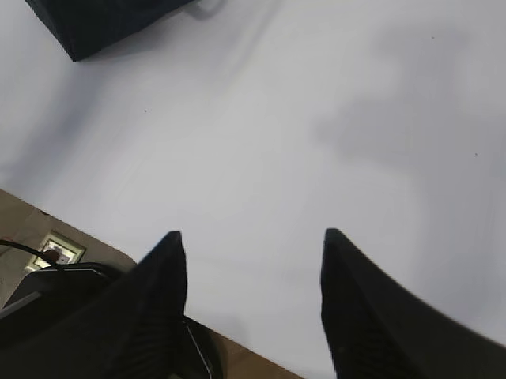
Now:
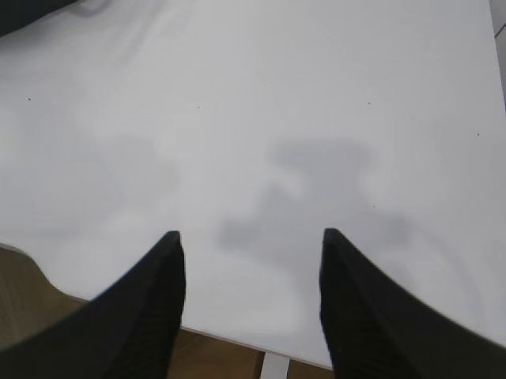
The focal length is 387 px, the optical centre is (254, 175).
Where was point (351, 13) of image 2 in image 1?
[482, 50]
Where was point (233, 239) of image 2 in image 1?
[306, 291]
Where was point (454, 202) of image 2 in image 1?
out of view
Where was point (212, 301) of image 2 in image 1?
[279, 343]
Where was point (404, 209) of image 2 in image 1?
[480, 293]
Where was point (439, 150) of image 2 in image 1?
out of view
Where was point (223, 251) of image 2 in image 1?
[296, 300]
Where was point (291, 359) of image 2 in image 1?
out of view
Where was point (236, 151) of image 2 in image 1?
[324, 203]
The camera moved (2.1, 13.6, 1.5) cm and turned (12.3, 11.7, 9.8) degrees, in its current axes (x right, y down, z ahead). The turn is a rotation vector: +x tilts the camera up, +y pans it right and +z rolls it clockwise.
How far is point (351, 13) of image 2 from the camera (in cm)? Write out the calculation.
In image 1: (482, 50)
Lens distortion: small
Corrected for the turn = (482, 50) rotated by (-12.3, -11.7, -9.8) degrees = (364, 118)
Shift in y = 118 - 13 = 105 px
Pixels from centre = 118 - 175 = -57 px
Depth = (focal length * move down - pixels from centre * move ahead) / shift = (387 * 13.6 - (-57) * 1.5) / 105 = (5263.2 - (-85.5)) / 105 = 5348.7 / 105 = 50.9 cm
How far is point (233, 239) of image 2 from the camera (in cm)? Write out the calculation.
In image 1: (306, 291)
Lens distortion: small
Corrected for the turn = (306, 291) rotated by (-12.3, -11.7, -9.8) degrees = (256, 382)
Shift in y = 382 - 239 = 143 px
Pixels from centre = 382 - 175 = 207 px
Depth = (focal length * move down - pixels from centre * move ahead) / shift = (387 * 13.6 - 207 * 1.5) / 143 = (5263.2 - 310.5) / 143 = 4952.7 / 143 = 34.6 cm
